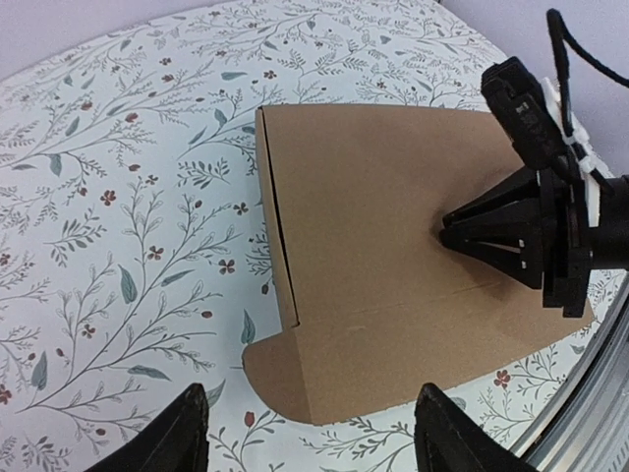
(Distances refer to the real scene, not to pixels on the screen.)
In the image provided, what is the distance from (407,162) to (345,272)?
0.11 m

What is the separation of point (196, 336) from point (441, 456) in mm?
202

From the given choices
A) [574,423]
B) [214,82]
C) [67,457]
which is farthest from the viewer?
[214,82]

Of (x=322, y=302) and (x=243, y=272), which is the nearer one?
(x=322, y=302)

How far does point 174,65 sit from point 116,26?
0.17 meters

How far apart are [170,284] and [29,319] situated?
0.456ft

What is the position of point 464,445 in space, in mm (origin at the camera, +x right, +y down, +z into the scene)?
(34, 48, 59)

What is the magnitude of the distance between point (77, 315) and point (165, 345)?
0.274ft

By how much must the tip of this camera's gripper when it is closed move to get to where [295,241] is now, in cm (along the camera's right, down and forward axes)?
(-1.1, -4.6, 12.0)

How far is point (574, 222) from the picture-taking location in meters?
0.14

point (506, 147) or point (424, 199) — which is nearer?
point (424, 199)

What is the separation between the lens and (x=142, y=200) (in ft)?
0.91

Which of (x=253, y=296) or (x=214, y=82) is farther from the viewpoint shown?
(x=214, y=82)

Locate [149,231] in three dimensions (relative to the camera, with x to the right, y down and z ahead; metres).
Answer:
(-0.139, 0.001, 0.266)

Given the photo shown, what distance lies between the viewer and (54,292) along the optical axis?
225mm

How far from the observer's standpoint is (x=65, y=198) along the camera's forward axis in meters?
0.27

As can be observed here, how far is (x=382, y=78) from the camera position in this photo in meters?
0.41

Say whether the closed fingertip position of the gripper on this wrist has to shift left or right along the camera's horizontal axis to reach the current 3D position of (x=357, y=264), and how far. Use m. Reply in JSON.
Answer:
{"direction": "right", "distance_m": 0.029}

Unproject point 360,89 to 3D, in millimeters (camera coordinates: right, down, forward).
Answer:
(60, -174, 388)

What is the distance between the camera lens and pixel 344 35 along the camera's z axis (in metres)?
0.45

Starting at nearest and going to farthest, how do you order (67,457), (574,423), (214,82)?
(67,457) → (574,423) → (214,82)

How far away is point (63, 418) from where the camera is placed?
182mm

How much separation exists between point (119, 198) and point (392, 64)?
1.283 ft

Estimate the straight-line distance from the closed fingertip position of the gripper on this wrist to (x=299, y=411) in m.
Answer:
0.09

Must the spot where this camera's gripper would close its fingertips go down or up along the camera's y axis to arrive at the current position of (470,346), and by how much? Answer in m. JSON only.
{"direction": "down", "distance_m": 0.023}

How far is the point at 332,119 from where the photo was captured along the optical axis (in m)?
0.27

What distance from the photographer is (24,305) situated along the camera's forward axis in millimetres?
214
